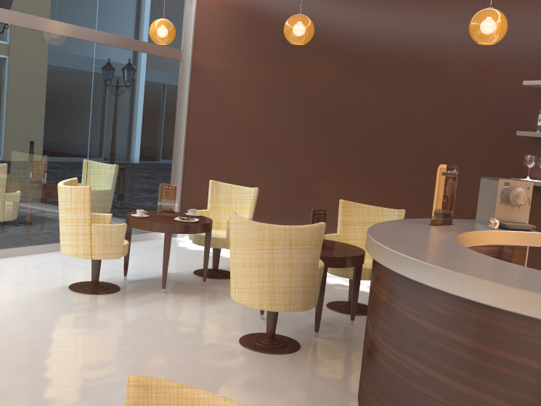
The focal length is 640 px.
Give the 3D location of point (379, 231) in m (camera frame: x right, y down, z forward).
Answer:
(0.65, 0.17, 3.84)

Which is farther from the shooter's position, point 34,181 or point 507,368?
point 34,181

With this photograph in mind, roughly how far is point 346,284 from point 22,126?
3979mm

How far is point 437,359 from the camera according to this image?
294cm

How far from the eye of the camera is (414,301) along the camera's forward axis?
10.2ft

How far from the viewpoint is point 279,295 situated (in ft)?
15.1

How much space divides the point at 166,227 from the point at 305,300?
1.92 meters

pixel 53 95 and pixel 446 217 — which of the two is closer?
pixel 446 217

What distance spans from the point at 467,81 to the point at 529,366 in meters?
4.46

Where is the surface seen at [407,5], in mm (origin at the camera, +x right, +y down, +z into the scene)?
(1489, -2157, 7048)

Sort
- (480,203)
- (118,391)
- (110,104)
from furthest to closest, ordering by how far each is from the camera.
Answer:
(110,104)
(480,203)
(118,391)

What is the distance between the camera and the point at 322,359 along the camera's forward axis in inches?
187

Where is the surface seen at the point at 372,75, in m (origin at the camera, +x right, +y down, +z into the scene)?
(1.17, -1.45, 7.36)

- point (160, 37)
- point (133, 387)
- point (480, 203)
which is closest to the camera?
point (133, 387)

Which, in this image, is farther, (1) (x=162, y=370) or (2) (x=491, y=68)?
(2) (x=491, y=68)

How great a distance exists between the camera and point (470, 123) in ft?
21.4

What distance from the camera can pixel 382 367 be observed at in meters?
3.36

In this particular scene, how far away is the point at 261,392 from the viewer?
13.3 ft

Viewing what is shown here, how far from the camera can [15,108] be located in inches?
270

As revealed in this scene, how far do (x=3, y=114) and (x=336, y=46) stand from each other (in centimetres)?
384

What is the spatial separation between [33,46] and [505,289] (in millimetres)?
5929

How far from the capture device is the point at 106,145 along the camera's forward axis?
26.2 feet

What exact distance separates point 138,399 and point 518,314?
67.7 inches
